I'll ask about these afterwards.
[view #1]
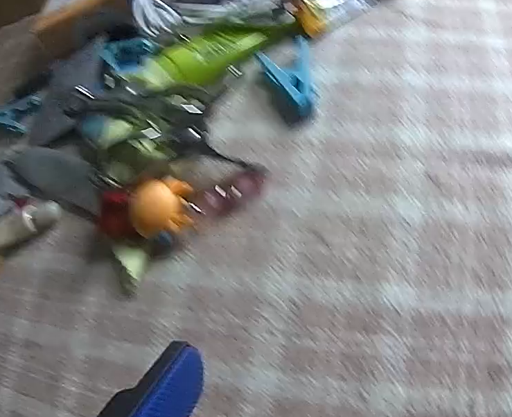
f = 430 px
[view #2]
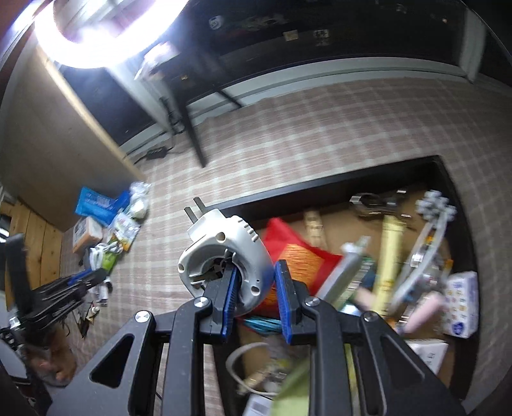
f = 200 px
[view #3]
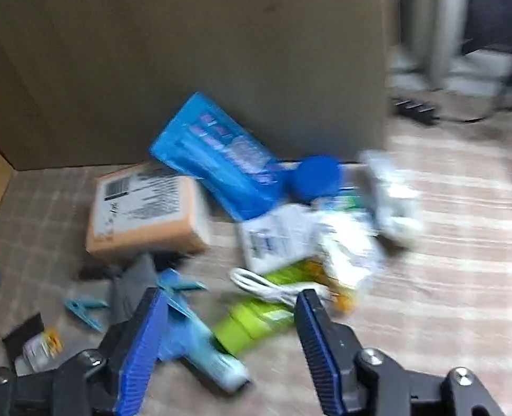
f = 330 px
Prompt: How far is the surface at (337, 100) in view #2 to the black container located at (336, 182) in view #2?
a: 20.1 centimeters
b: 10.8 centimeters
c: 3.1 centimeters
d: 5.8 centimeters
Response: a: 20.1 centimeters

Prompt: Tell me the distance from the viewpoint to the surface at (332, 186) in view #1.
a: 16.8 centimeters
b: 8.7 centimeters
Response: a: 16.8 centimeters

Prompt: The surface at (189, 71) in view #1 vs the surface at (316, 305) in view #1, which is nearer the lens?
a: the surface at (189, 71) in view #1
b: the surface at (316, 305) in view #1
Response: b: the surface at (316, 305) in view #1

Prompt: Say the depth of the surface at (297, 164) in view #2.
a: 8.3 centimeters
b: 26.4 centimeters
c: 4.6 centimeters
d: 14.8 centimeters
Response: b: 26.4 centimeters

